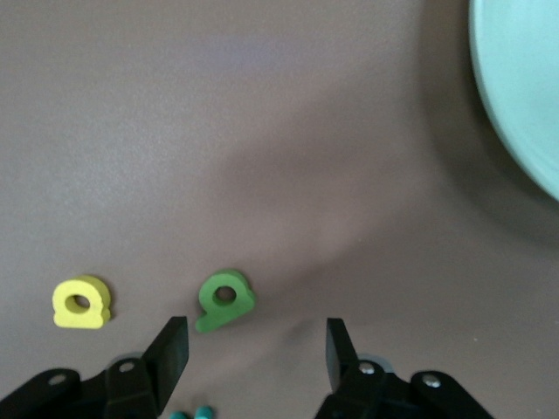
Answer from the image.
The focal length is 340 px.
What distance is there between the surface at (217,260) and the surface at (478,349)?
15 centimetres.
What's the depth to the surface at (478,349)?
18 centimetres.
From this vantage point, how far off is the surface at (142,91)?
16 centimetres.
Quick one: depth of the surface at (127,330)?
18 centimetres.
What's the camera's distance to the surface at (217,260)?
17 centimetres.
